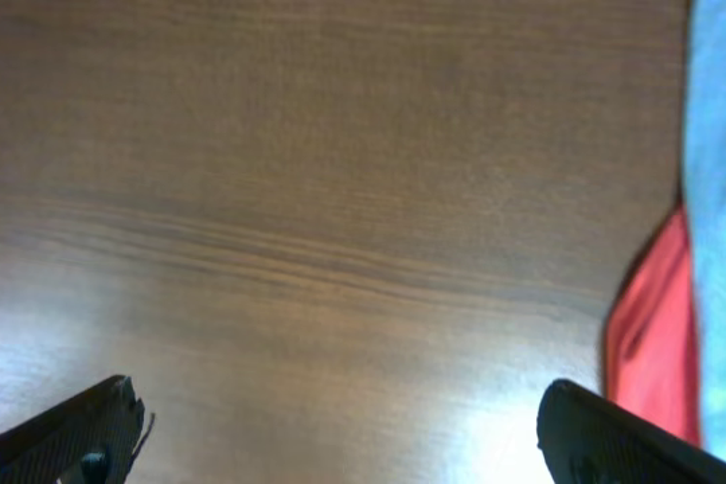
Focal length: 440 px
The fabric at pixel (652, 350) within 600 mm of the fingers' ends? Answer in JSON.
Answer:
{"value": true}
